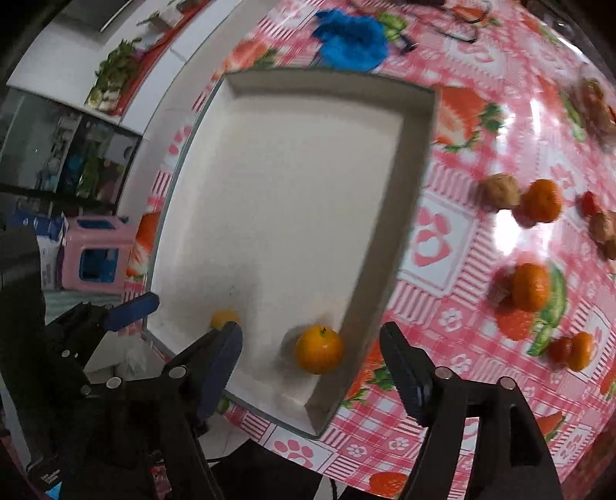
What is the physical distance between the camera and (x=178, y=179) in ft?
0.672

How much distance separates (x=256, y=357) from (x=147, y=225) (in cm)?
18.9

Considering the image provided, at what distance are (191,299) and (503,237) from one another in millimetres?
286

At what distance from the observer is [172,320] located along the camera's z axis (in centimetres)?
22.6

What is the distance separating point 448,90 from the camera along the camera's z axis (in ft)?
0.487

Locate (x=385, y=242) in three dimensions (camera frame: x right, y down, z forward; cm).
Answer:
(5.4, -1.4, 16.5)

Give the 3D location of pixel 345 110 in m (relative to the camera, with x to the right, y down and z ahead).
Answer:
(0.031, -0.131, 0.174)

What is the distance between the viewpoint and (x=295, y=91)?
18.7 centimetres

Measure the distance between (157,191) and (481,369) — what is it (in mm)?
357

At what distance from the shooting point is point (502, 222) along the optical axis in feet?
0.456

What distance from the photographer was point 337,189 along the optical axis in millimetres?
176

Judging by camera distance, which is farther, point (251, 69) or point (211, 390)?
point (251, 69)

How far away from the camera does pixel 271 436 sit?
0.624 feet

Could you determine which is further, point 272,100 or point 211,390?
point 272,100

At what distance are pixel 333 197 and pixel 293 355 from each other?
0.130 metres

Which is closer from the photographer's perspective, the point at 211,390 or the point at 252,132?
the point at 211,390

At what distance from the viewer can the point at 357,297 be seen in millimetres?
170

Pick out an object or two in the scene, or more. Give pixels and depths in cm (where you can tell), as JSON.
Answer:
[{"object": "orange tangerine", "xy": [318, 349], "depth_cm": 14.8}, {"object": "yellowish fruit", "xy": [224, 318]}, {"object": "blue cloth", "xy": [352, 39]}, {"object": "walnut-like fruit", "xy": [501, 191], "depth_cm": 12.5}]
